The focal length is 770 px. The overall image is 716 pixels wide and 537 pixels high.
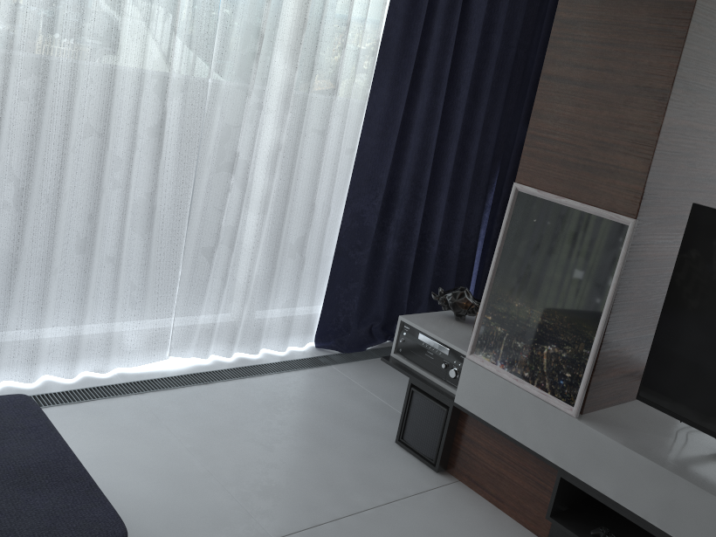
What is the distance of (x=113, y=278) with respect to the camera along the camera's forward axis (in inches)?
128

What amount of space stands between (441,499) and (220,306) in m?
1.36

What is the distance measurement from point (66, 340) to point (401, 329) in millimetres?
1416

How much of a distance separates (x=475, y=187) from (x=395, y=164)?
69 centimetres

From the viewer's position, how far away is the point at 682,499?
7.93 ft

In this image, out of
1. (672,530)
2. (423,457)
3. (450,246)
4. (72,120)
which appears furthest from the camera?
(450,246)

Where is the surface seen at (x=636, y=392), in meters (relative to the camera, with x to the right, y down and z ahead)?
(1.04, 0.46, 2.95)

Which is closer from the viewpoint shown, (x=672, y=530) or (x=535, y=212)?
(x=672, y=530)

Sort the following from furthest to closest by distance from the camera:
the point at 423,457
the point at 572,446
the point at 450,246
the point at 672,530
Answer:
the point at 450,246 > the point at 423,457 > the point at 572,446 > the point at 672,530

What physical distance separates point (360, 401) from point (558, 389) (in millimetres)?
1165

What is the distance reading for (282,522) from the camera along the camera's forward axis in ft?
8.66

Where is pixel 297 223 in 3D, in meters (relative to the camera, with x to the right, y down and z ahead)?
(-0.30, -0.22, 3.83)

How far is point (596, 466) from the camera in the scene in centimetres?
263

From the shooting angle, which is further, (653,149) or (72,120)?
(72,120)

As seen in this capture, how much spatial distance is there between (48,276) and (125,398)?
60cm

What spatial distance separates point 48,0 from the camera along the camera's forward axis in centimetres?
269

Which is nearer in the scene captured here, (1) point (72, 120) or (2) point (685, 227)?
(2) point (685, 227)

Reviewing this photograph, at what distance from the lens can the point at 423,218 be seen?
4428 millimetres

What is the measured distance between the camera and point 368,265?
4.30 metres

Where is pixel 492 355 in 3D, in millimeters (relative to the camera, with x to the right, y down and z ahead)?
(503, 326, 2950)

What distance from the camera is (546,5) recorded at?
4392mm

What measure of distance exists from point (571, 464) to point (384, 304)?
1.90m

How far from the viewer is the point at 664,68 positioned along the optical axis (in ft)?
8.01
